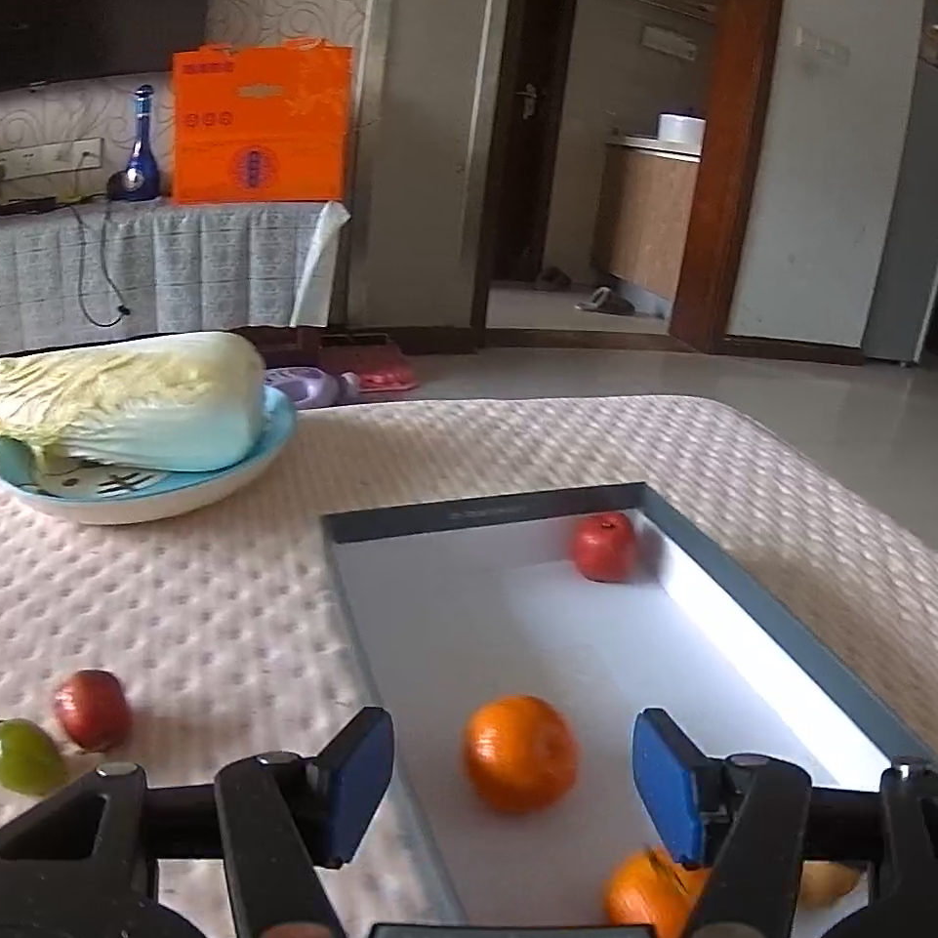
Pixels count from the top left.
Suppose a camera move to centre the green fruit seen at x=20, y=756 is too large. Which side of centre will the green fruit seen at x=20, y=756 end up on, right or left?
right

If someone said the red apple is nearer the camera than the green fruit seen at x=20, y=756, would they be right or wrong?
wrong

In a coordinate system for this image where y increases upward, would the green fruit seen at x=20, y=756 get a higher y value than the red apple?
no

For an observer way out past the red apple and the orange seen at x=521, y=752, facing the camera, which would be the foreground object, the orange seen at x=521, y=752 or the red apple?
the red apple

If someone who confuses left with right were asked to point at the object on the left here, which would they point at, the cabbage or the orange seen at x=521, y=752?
the orange

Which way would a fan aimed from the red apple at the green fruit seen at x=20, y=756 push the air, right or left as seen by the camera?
left

